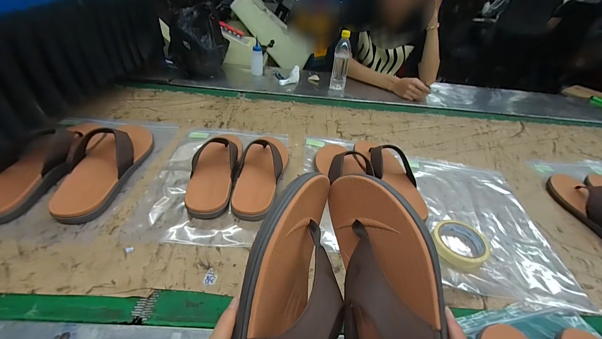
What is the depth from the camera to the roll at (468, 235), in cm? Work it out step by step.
Edge pixels: (435, 244), (489, 244)
Actual size across the line of sight ≈ 10.2 cm
Apparent size = 489 − 435 = 54 px
Focal length ≈ 270 px
Depth = focal length × actual size ÷ apparent size = 270 × 10.2 ÷ 54 = 51.0 cm
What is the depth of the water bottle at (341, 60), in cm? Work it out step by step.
Edge pixels: (346, 29), (337, 91)
Actual size across the line of sight ≈ 24.5 cm
Apparent size = √((346 − 337)² + (91 − 29)²) = 63 px
Depth = focal length × actual size ÷ apparent size = 270 × 24.5 ÷ 63 = 105.0 cm
